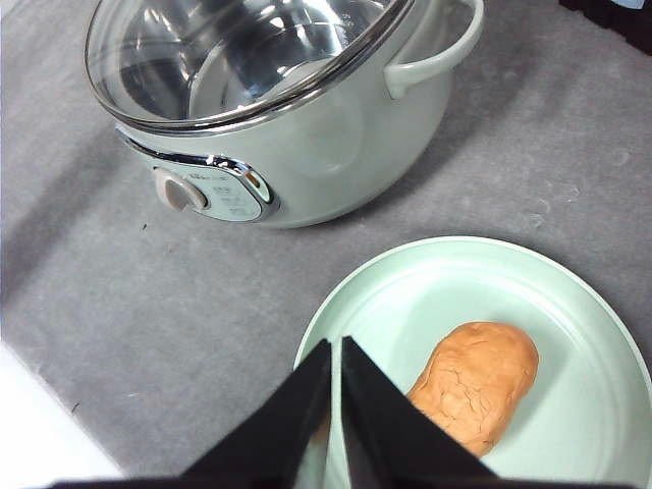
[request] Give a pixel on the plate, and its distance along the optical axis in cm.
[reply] (408,295), 31.5 centimetres
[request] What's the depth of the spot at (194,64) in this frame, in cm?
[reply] 40.7
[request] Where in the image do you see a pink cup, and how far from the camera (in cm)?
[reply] not visible
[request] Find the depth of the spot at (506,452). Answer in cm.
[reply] 26.5
